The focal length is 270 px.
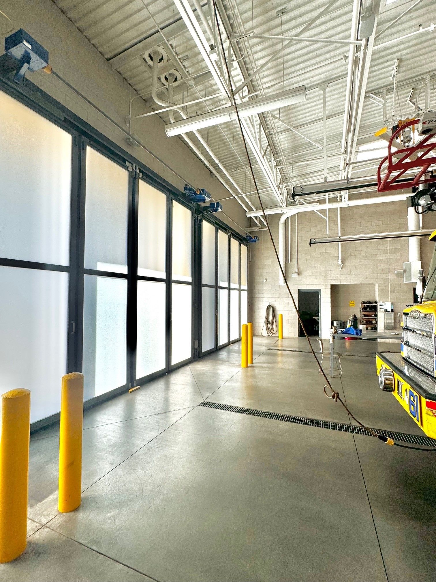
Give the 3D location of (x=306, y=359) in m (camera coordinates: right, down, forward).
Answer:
(2.31, 1.79, 7.08)

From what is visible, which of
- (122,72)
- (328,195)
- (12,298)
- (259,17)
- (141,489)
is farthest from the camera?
(328,195)

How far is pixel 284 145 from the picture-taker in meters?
6.73

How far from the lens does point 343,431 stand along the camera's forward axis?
10.3ft

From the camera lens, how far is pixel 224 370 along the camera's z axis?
19.3 ft

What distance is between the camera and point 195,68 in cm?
434

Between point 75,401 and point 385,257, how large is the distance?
11.0 meters

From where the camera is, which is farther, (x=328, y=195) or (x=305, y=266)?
(x=305, y=266)

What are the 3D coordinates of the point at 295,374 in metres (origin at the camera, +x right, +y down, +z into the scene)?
(1.59, 1.72, 5.57)

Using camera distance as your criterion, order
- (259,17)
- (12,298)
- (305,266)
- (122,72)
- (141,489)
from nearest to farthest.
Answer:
(141,489), (12,298), (259,17), (122,72), (305,266)

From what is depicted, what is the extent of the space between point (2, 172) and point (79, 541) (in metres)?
3.29

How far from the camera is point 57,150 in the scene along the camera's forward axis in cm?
338

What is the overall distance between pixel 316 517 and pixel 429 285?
3.09 meters

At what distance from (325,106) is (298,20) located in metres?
1.40

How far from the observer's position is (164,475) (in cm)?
232

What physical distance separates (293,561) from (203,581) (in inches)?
20.7

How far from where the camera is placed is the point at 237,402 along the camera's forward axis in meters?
4.03

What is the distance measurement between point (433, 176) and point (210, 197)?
163 inches

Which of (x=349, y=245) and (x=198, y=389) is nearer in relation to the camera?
(x=198, y=389)

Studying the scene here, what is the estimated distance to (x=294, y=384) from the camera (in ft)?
16.1

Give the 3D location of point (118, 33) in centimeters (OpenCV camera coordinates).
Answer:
(-137, -356, 373)

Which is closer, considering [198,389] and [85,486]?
[85,486]

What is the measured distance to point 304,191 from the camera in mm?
4945
